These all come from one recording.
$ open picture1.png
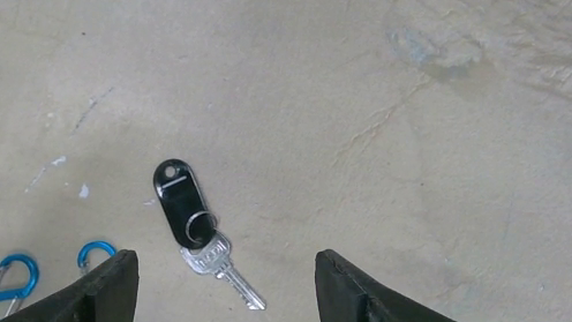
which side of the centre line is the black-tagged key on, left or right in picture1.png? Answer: Left
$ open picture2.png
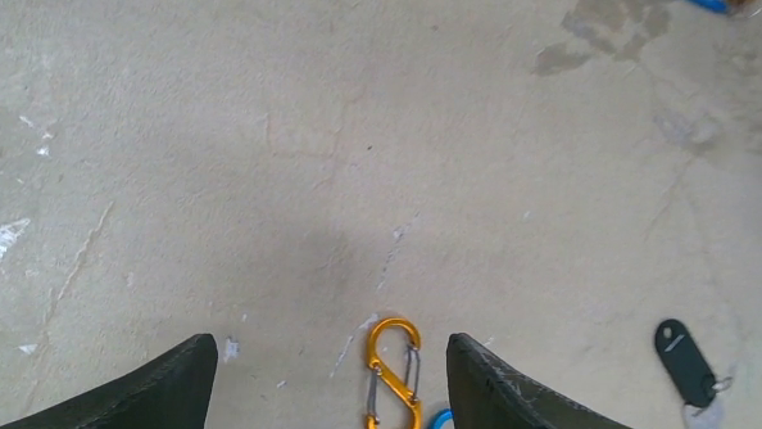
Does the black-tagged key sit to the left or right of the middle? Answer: Right
